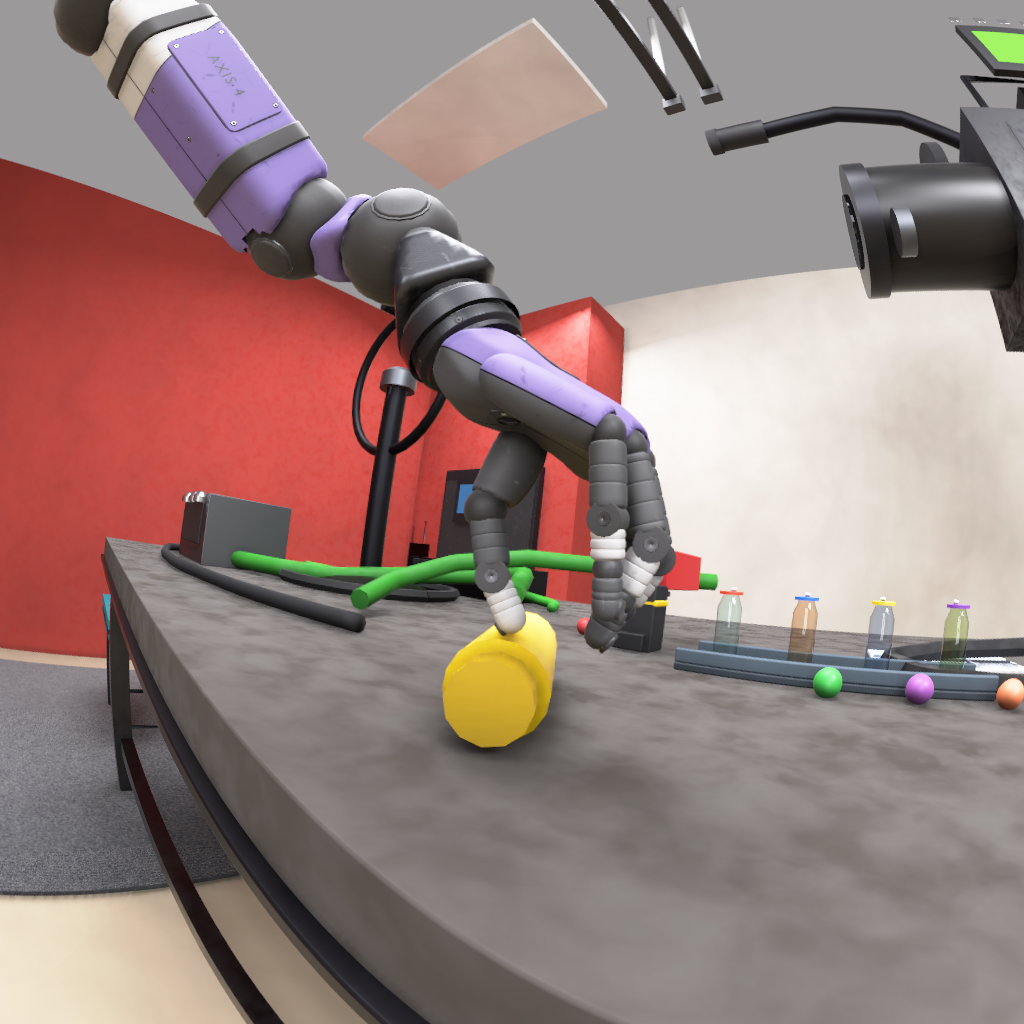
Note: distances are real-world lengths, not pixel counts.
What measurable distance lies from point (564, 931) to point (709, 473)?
3021mm

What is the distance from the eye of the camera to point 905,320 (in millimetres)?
2058

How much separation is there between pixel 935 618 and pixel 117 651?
3482mm

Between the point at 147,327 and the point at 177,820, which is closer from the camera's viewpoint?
the point at 177,820

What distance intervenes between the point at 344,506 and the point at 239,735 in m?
3.296

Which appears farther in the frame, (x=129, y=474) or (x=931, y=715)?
(x=129, y=474)

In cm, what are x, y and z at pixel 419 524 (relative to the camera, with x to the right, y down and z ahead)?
(-72.5, 9.8, 370.1)

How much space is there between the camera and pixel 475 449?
3437 millimetres

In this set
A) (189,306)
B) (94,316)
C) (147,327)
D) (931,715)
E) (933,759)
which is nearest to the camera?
(933,759)

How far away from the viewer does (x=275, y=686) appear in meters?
0.237

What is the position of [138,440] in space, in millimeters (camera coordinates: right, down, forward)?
(-2129, -408, 2124)

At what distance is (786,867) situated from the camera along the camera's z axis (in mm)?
100

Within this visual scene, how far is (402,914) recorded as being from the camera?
0.292 ft

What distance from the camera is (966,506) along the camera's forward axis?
1.769m

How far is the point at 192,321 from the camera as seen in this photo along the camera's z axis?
231.3 centimetres

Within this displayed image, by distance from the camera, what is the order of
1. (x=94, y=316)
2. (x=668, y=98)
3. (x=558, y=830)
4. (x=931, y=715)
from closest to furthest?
(x=558, y=830)
(x=931, y=715)
(x=668, y=98)
(x=94, y=316)

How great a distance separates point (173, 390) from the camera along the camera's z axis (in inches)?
89.45

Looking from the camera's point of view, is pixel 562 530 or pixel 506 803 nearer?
pixel 506 803

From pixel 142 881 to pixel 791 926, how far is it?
4.200 feet

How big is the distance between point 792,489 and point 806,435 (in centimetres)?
34.1

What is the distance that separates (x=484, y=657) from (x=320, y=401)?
3.279m

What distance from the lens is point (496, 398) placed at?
0.651 ft

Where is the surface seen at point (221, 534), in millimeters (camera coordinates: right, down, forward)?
(-606, 47, 871)
